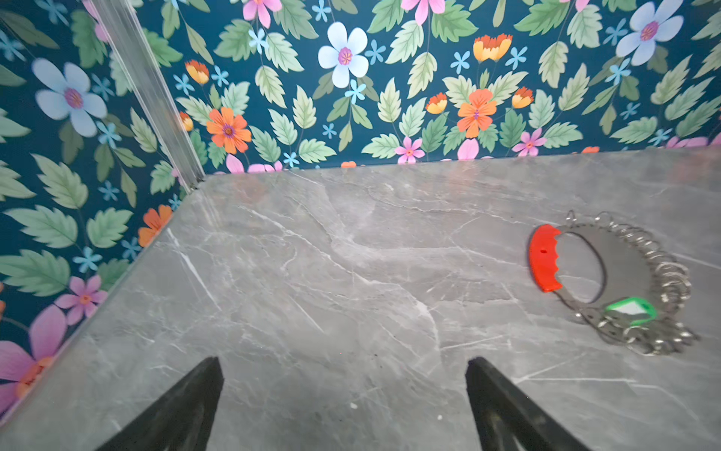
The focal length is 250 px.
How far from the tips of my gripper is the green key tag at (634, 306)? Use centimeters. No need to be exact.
34
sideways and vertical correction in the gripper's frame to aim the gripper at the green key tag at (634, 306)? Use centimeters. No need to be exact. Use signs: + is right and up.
(30, -9)
